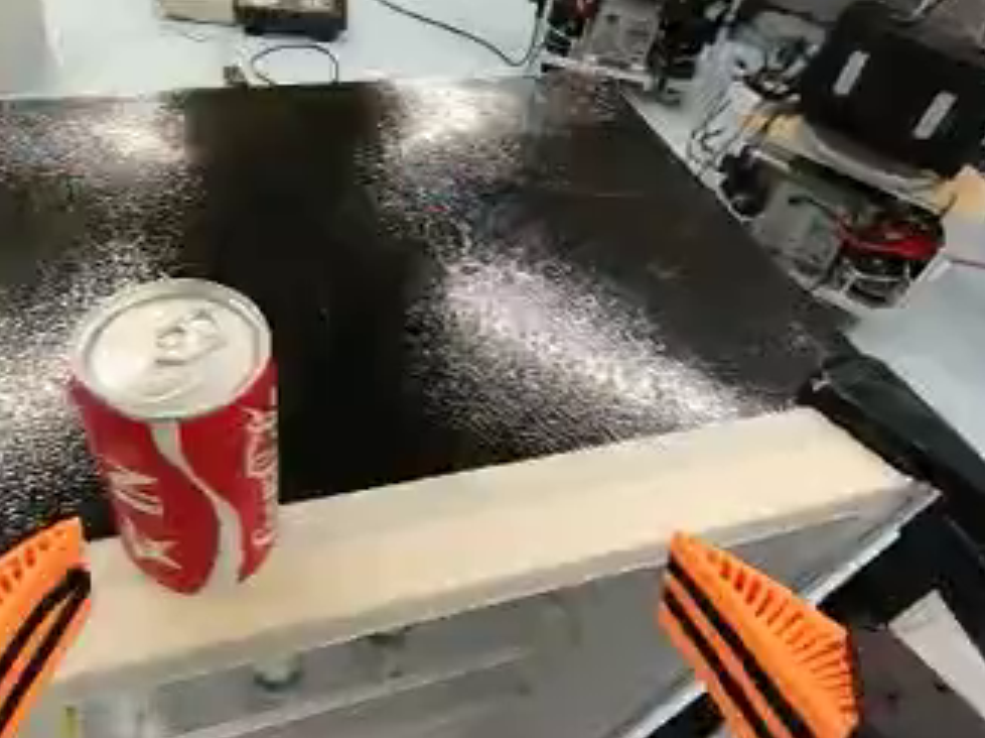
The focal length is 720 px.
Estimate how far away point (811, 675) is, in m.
0.129
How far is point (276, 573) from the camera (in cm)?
27.5
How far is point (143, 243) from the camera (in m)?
0.389
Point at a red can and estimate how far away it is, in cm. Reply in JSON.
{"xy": [182, 464], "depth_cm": 21.0}
